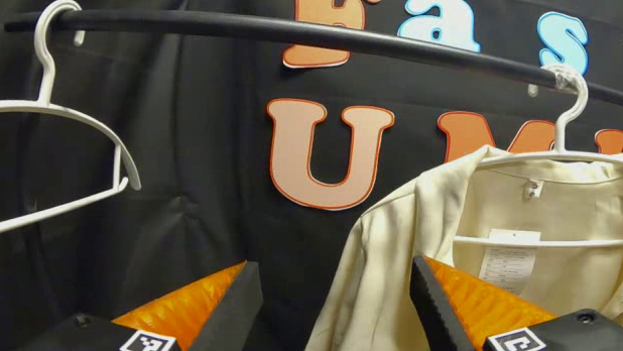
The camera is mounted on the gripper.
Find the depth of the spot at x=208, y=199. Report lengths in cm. 95.3 centimeters.
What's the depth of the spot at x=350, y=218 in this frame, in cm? 89.3 centimeters.
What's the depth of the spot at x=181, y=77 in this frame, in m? 0.897 meters.
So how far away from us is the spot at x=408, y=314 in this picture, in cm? 29.0 centimeters.
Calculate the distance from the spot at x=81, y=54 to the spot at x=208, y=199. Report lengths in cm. 59.3 centimeters.
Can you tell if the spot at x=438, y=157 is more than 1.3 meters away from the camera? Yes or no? No.
